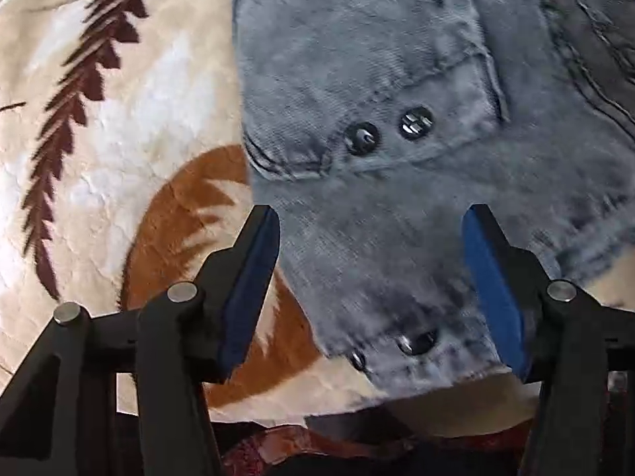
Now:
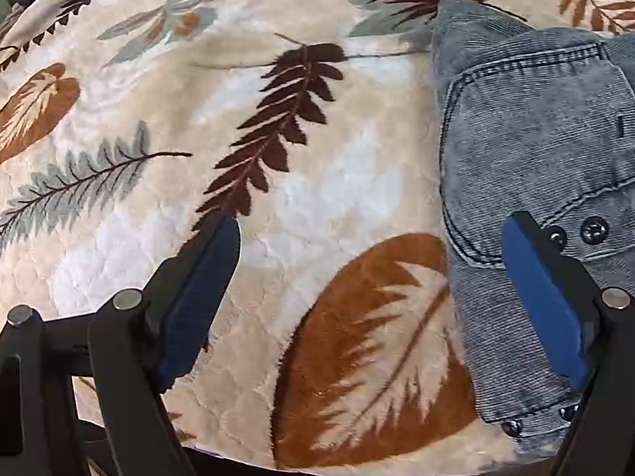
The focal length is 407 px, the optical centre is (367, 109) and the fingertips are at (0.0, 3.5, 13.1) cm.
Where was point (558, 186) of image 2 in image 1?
[360, 74]
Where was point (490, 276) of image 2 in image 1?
[288, 186]
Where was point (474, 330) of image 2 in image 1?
[281, 250]
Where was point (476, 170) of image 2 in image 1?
[260, 66]
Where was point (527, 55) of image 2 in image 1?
out of view
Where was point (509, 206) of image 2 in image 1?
[300, 104]
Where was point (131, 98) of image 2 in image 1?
out of view
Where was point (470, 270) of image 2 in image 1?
[265, 182]
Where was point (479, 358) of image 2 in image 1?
[294, 282]
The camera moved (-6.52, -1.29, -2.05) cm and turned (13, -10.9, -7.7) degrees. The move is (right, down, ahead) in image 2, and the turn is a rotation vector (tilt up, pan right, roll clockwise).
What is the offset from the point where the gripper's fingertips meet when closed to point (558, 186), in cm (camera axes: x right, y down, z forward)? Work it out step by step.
In image 1: (360, 74)
Lens distortion: too large to triangulate
Estimated depth ≈ 18.0 cm
Right of the camera ≈ 9.3 cm
Down from the camera ≈ 3.7 cm
Offset = (right, down, depth) - fingertips = (9.3, 3.7, 18.0) - (0.0, 3.5, 13.1) = (9.3, 0.2, 4.9) cm
Is that point where the fingertips would close? no
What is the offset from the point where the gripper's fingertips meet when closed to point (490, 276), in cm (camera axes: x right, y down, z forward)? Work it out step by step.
In image 1: (288, 186)
Lens distortion: too large to triangulate
Estimated depth ≈ 17.5 cm
Right of the camera ≈ 5.8 cm
Down from the camera ≈ 7.8 cm
Offset = (right, down, depth) - fingertips = (5.8, 7.8, 17.5) - (0.0, 3.5, 13.1) = (5.8, 4.3, 4.4) cm
Is that point where the fingertips would close? no
